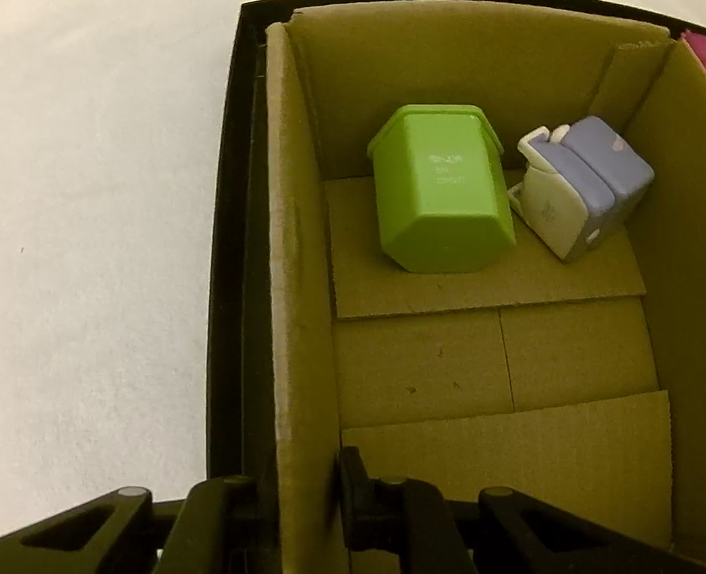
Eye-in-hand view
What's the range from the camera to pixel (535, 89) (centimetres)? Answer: 16.9
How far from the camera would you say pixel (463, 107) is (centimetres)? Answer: 16.9
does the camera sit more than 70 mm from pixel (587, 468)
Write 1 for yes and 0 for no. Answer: 1
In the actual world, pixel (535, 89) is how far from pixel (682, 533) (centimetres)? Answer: 19.3
